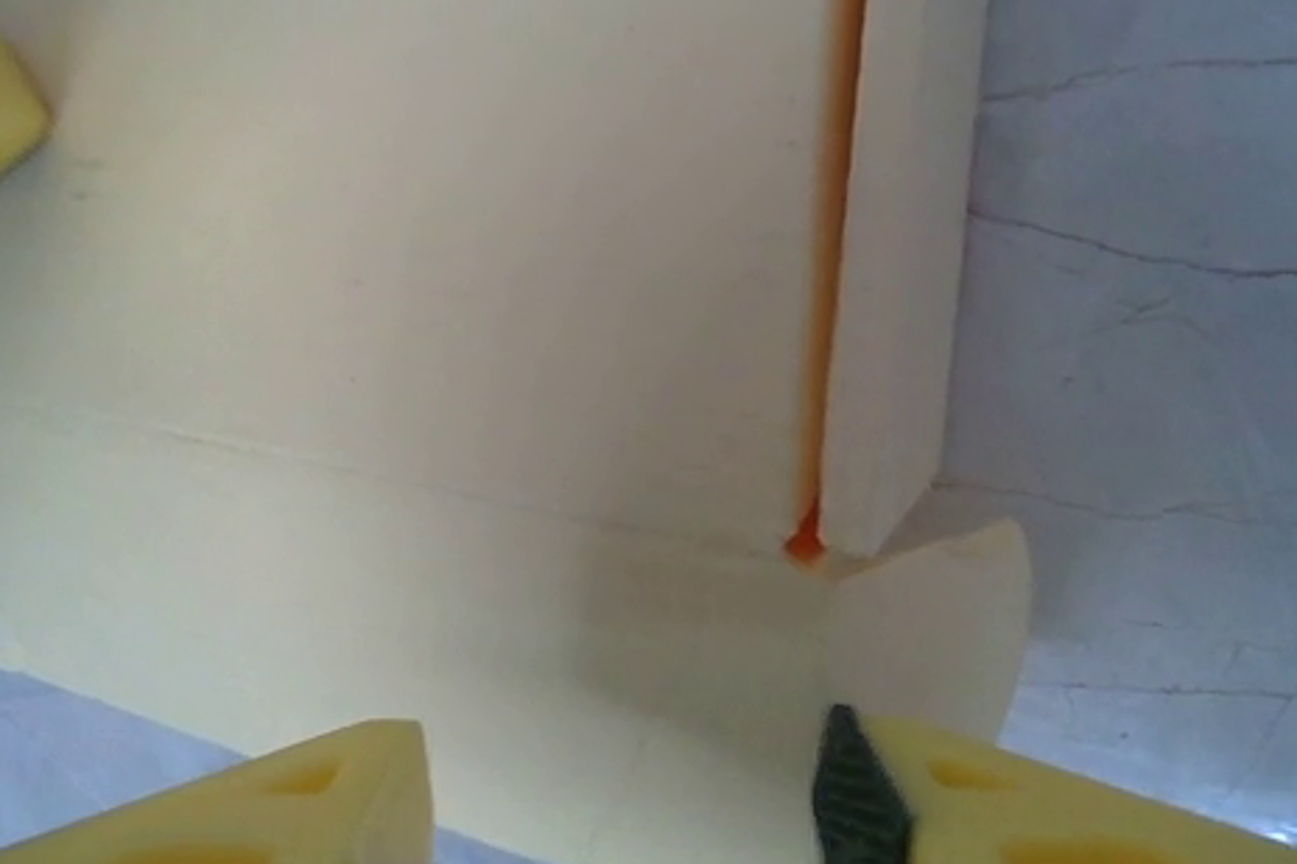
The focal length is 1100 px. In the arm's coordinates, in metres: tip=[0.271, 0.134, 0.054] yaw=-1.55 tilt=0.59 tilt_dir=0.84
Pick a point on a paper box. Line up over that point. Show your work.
Paper box: at (350, 107)
Where the gripper would land: (655, 753)
Error right in the image ≈ -0.031 m
Error up in the image ≈ 0.059 m
Image right, in the arm's axes = (cos(yaw), sin(yaw)) = (cos(-1.55), sin(-1.55)) = (0.021, -1.000)
Image up, in the arm's axes = (-sin(yaw), cos(yaw)) = (1.000, 0.021)
Move = error right * image right + error up * image up = -0.031 * (0.021, -1.000) + 0.059 * (1.000, 0.021) = (0.058, 0.032) m
Target = tip + move = (0.271, 0.134) + (0.058, 0.032) = (0.329, 0.166) m
Distance to move = sqrt(0.058^2 + 0.032^2) = 0.066 m
Already lined up (within 0.02 m)? 0.066 >= 0.02, so no
